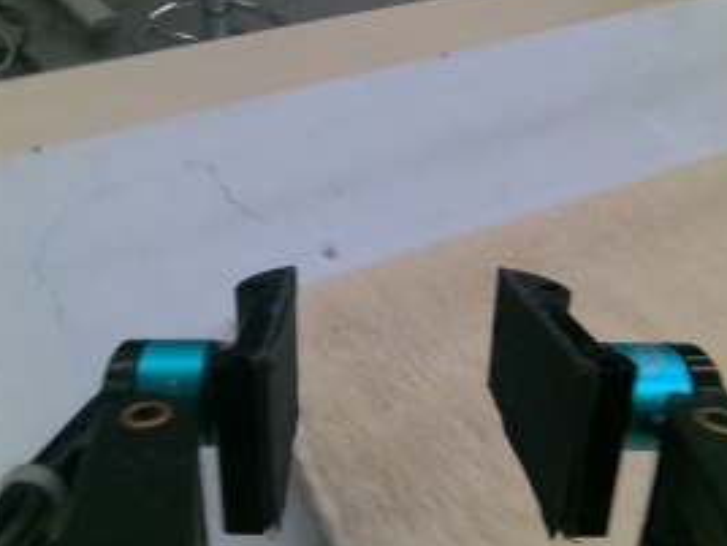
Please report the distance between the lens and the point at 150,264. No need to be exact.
8 in.
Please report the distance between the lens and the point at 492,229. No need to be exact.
9 in.
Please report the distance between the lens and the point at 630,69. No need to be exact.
13 in.
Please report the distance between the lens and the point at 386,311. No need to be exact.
8 in.
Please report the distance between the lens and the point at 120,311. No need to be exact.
7 in.
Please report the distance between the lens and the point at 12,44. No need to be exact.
49 in.
